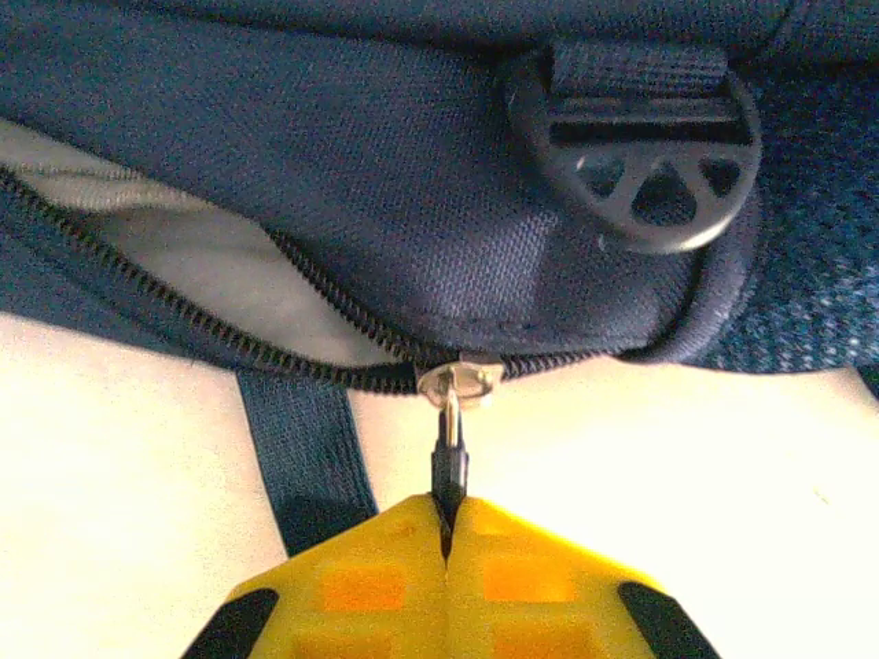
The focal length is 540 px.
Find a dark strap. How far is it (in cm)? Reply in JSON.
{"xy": [300, 419], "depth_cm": 12.3}
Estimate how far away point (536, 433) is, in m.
0.149
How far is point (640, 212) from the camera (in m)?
0.076
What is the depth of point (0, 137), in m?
0.087
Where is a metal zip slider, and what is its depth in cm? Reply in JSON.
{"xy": [459, 385], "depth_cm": 9.0}
